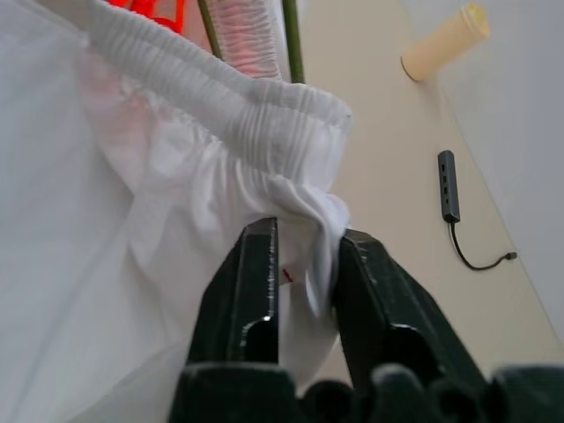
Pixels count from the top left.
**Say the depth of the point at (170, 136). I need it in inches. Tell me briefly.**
The depth of the point at (170, 136) is 4.9 inches.

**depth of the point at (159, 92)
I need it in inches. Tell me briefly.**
The point at (159, 92) sits 4.9 inches from the camera.

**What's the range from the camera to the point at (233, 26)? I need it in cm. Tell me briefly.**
The point at (233, 26) lies at roughly 12.3 centimetres from the camera.

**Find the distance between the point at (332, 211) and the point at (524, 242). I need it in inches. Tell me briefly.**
The distance of the point at (332, 211) from the point at (524, 242) is about 24.7 inches.

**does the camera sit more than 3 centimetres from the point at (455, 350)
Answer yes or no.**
Yes

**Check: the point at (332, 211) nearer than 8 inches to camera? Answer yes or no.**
Yes

